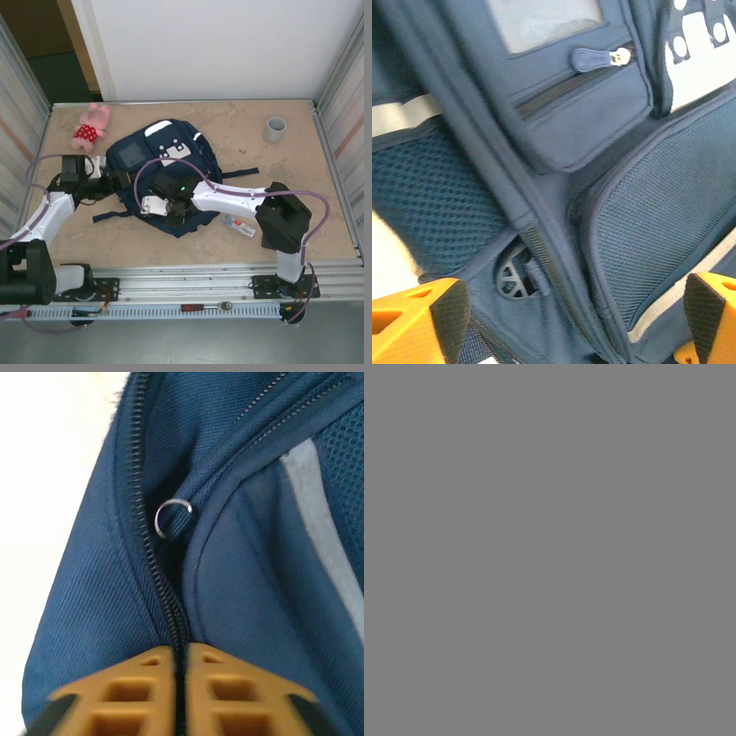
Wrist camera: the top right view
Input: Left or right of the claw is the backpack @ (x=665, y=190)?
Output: From the hand's current position, the backpack @ (x=665, y=190) is to the right.
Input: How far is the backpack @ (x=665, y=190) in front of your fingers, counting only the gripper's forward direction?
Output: In the pointing direction, the distance still to close between the jaws and the backpack @ (x=665, y=190) is 116 millimeters.
